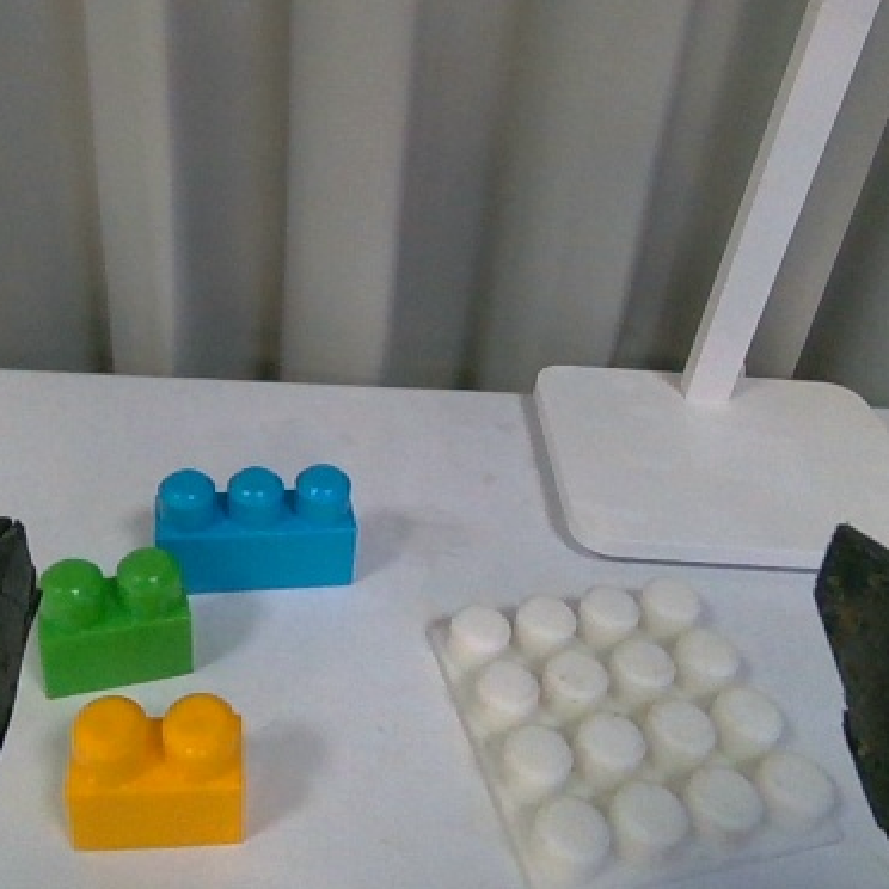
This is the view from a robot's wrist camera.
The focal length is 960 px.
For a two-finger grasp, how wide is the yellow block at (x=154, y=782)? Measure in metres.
About 0.062 metres.
